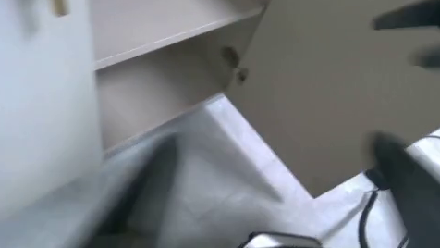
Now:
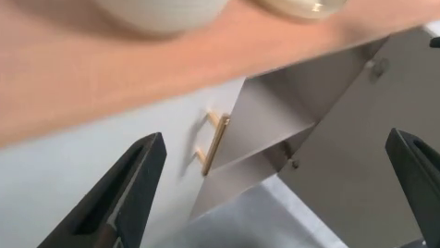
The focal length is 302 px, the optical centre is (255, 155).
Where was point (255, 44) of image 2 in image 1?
out of view
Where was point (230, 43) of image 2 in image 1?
out of view
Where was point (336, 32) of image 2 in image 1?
out of view
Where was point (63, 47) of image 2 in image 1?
out of view
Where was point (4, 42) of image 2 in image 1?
out of view
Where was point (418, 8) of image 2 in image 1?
out of view
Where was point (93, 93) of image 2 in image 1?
out of view
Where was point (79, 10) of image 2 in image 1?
out of view
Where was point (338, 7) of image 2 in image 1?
out of view
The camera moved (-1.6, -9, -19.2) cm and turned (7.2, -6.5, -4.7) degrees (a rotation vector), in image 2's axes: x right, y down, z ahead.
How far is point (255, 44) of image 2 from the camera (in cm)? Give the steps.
In image 1: out of view, so can't triangulate
Depth ≈ 33.8 cm
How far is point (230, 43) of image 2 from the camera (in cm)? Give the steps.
In image 1: out of view, so can't triangulate
Depth ≈ 32.4 cm
